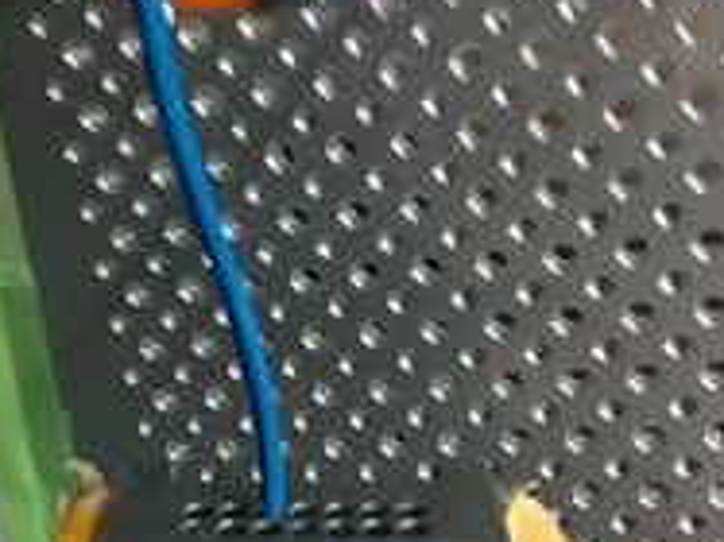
The estimated depth of the point at (617, 315) from the camera is 348 mm.
In camera coordinates, the point at (636, 540) has a depth of 371 mm.
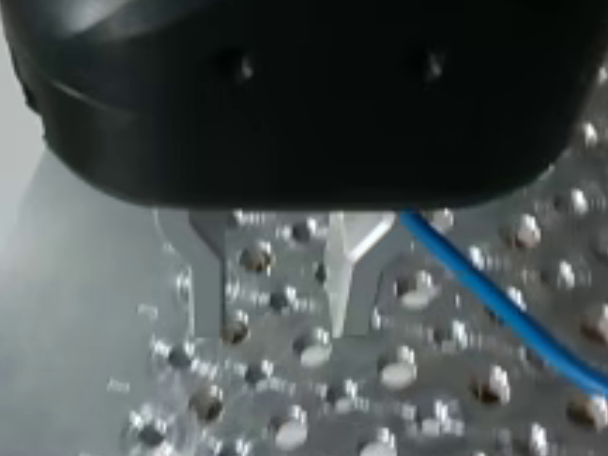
The estimated depth of the point at (130, 443) from the camera is 194 mm.
In camera coordinates, the point at (251, 367) has a depth of 201 mm.
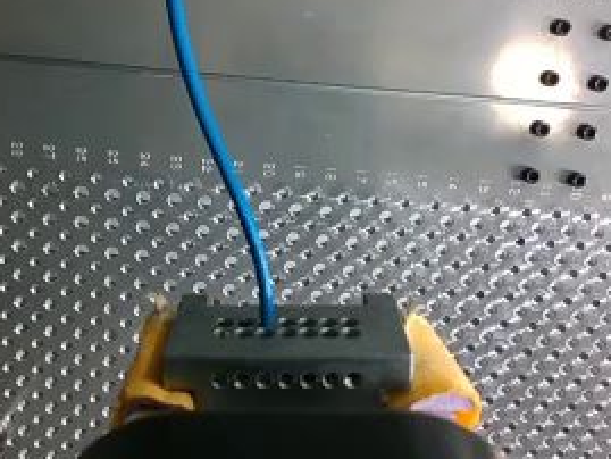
The estimated depth of the point at (562, 339) from the camera is 485 mm.
In camera coordinates, the point at (221, 205) has a depth of 445 mm.
